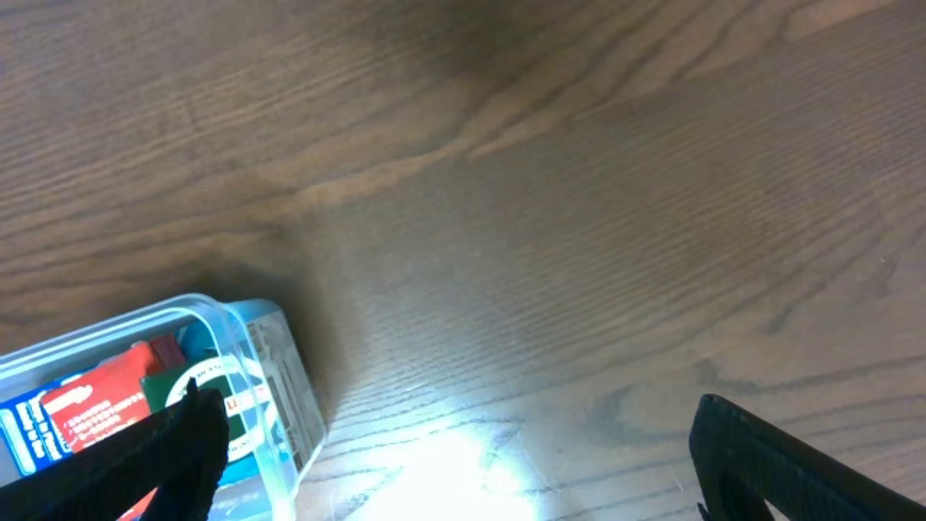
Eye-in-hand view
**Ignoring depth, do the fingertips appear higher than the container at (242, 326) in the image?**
no

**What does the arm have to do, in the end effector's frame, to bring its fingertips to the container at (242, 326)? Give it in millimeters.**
left by 114mm; down by 63mm; forward by 135mm

